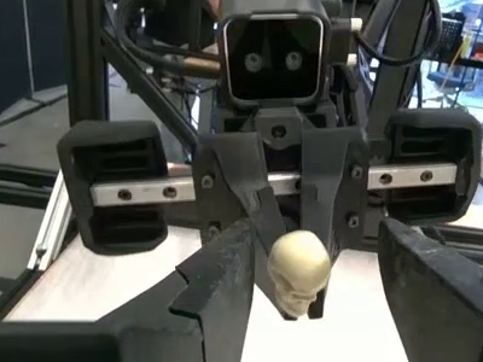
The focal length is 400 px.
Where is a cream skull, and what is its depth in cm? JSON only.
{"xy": [297, 270], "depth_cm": 10.3}
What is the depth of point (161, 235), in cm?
19.1
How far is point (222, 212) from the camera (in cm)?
16.6
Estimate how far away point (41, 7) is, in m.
2.93
